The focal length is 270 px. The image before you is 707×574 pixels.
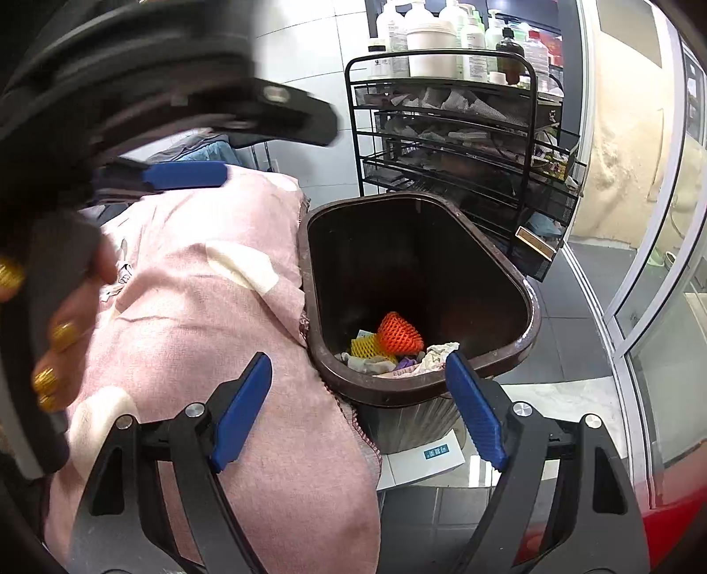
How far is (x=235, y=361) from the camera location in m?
0.14

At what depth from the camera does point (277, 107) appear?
62mm

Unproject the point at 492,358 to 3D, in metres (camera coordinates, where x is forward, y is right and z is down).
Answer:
(0.176, 0.097, 0.053)

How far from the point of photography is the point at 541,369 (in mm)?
765

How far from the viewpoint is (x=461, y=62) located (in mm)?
410

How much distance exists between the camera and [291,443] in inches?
5.21

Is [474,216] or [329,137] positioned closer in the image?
[329,137]

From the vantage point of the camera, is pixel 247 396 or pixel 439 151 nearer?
pixel 247 396

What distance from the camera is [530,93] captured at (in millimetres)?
292

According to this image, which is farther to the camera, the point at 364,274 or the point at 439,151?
the point at 439,151

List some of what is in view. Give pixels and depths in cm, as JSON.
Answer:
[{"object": "white card", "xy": [431, 457], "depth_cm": 38.3}, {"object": "brown bin", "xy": [526, 318], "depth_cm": 20.9}]

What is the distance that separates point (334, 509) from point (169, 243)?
326mm

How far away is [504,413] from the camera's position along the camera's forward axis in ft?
0.23

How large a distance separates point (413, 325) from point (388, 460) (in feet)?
0.87

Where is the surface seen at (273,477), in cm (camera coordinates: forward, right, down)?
(11.1, -4.4, 10.0)

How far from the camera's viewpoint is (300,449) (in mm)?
133

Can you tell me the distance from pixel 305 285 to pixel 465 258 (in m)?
0.20

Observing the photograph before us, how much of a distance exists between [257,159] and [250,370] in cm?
141.2
